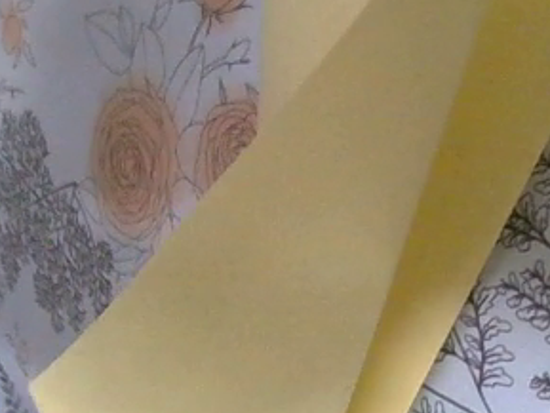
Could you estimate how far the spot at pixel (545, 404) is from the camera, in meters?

0.113 m

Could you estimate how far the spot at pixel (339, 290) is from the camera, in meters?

0.119 m

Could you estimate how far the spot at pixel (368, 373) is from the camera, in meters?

0.131 m

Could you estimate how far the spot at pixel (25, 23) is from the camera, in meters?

0.235 m

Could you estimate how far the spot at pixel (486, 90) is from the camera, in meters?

0.115 m

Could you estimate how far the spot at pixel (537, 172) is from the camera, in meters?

0.114 m

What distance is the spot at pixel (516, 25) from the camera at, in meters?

0.111 m

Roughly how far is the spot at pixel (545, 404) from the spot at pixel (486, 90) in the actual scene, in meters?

0.050 m

